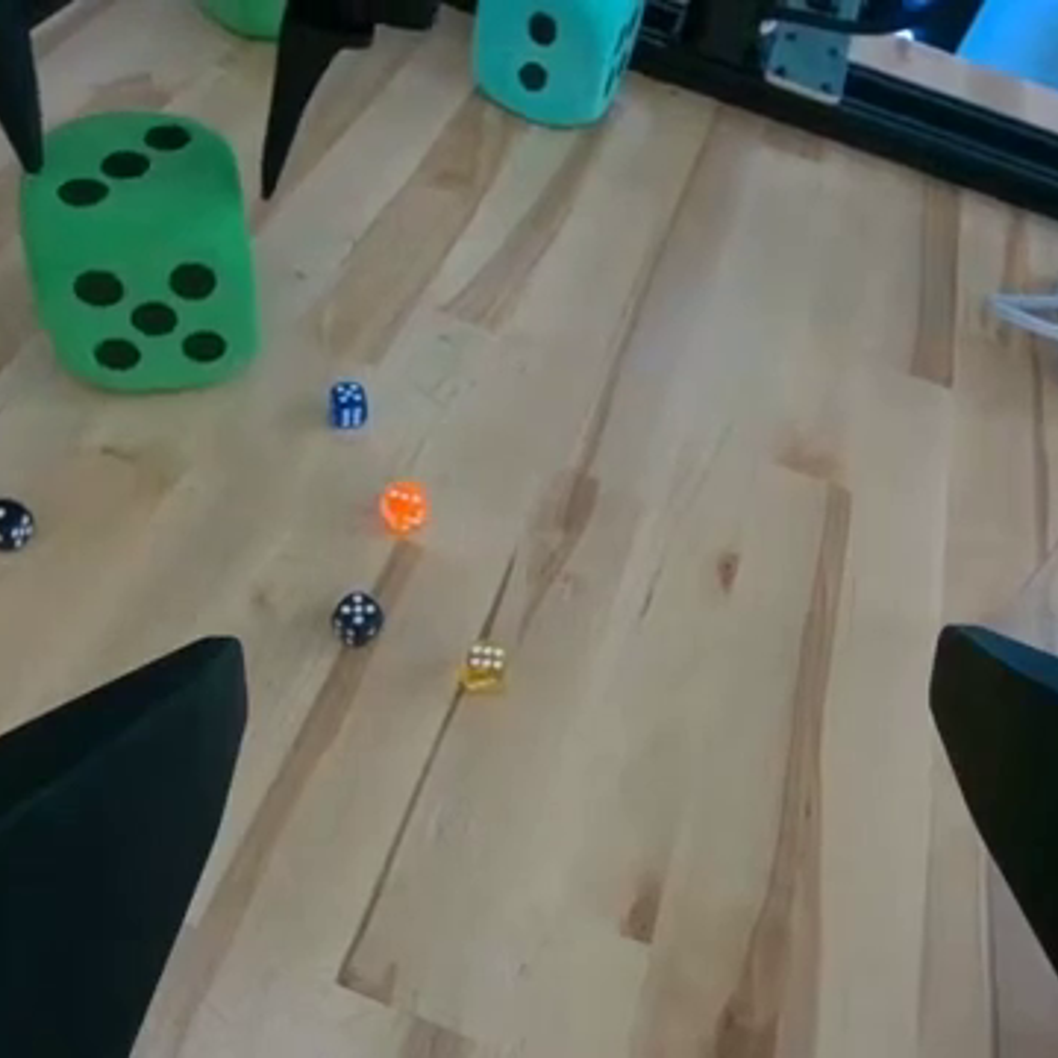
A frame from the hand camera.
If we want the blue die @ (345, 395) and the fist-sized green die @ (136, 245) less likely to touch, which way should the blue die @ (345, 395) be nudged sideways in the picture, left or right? right
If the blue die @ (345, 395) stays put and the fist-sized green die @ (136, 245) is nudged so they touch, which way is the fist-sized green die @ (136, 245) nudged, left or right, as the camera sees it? right
